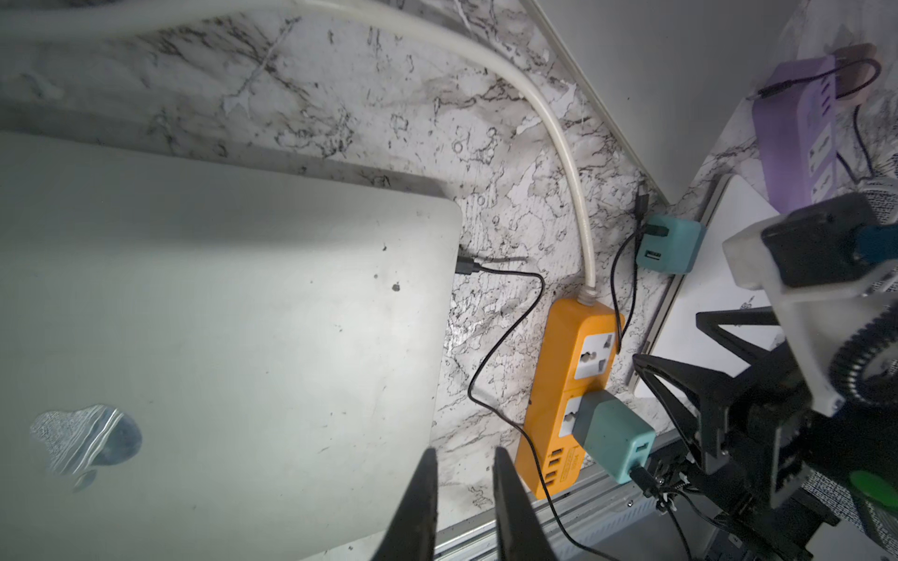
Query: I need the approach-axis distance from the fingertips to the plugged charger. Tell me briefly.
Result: The plugged charger: 8.9 centimetres.
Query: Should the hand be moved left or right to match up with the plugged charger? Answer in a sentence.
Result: That's right.
